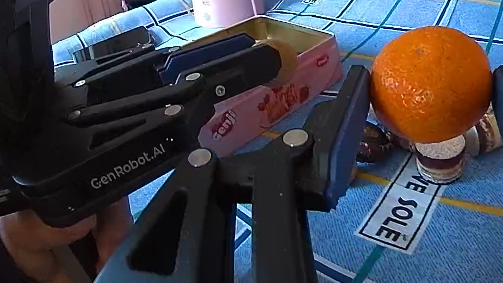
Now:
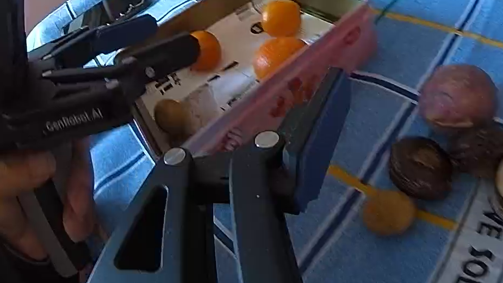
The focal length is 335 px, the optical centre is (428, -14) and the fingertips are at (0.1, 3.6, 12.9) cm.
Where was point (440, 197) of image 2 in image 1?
[378, 163]
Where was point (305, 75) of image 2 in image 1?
[286, 83]
